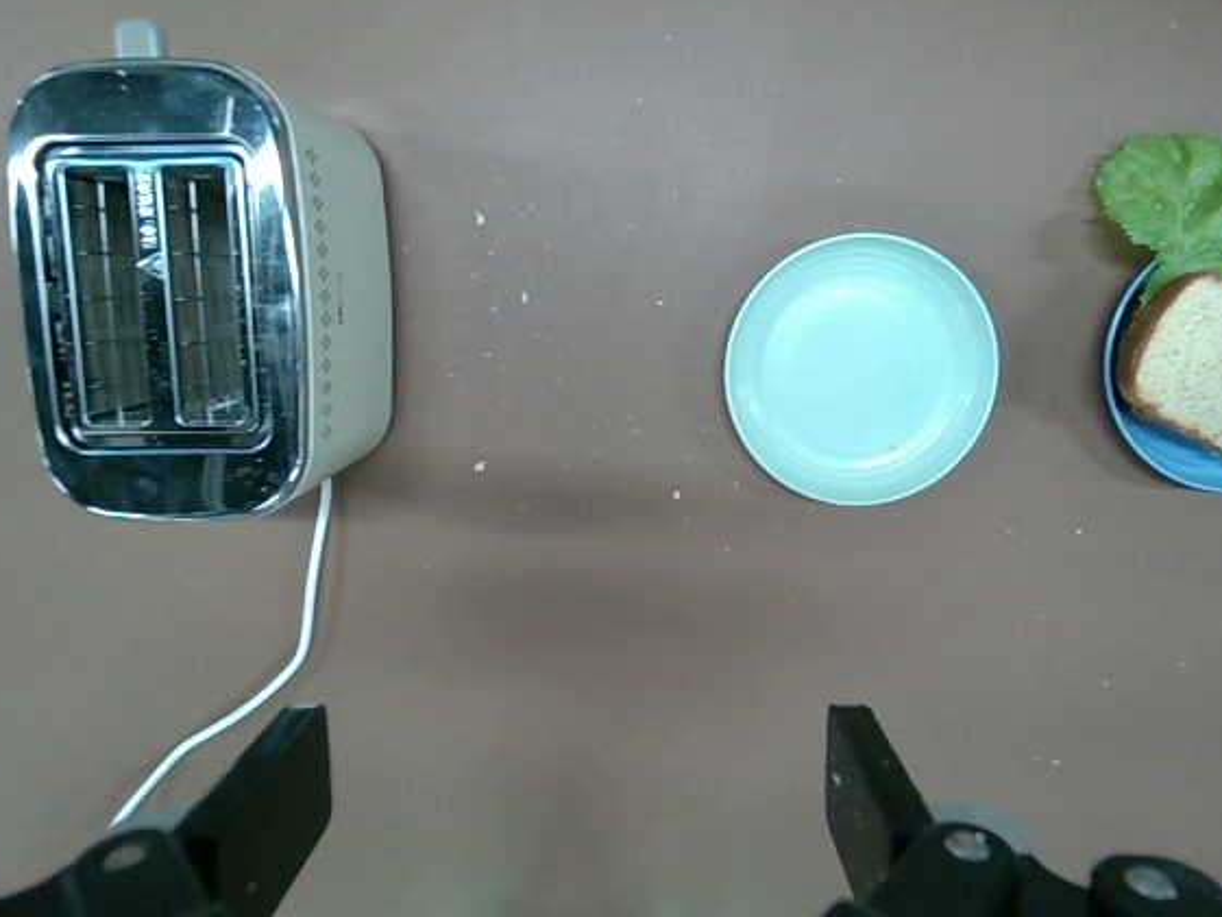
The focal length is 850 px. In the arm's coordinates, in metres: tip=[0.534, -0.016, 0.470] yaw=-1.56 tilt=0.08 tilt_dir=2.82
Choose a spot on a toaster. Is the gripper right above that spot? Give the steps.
Toaster: at (199, 218)
Where the gripper would land: (637, 382)
Offset right in the image ≈ -0.240 m
Offset up in the image ≈ 0.120 m
Image right, in the arm's axes = (cos(yaw), sin(yaw)) = (cos(-1.56), sin(-1.56)) = (0.011, -1.000)
Image up, in the arm's axes = (-sin(yaw), cos(yaw)) = (1.000, 0.011)
Move = offset right × image right + offset up × image up = -0.240 × (0.011, -1.000) + 0.120 × (1.000, 0.011) = (0.117, 0.241) m
Target = tip + move = (0.534, -0.016) + (0.117, 0.241) = (0.651, 0.225) m
Length of the move = √(0.117² + 0.241²) = 0.268 m
Lined up (within 0.02 m)? 0.268 ≥ 0.02, so no
